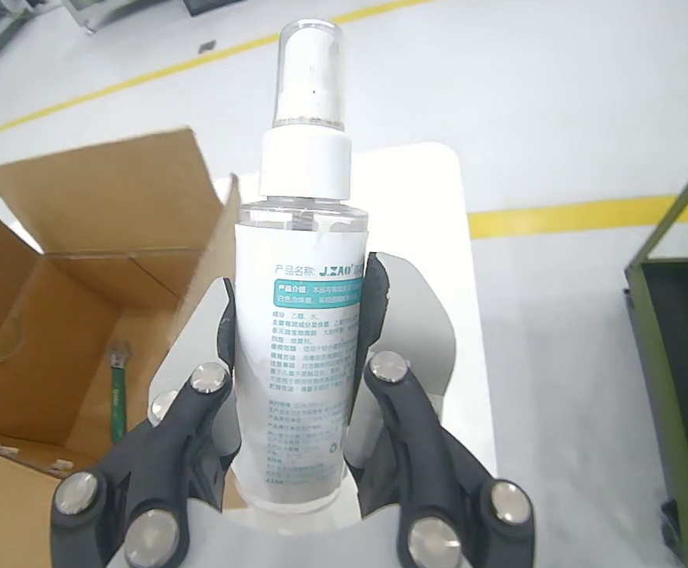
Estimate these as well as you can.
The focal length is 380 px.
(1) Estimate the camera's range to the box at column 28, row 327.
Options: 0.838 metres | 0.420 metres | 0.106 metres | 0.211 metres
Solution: 0.420 metres
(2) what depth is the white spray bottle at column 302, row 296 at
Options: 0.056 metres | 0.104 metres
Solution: 0.104 metres
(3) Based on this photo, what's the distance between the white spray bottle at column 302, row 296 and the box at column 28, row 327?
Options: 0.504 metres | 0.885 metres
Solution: 0.504 metres
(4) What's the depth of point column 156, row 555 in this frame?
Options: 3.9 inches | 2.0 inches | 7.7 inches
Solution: 2.0 inches
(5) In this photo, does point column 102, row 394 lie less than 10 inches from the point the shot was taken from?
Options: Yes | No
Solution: No
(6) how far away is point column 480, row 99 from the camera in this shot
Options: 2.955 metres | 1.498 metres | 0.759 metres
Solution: 1.498 metres
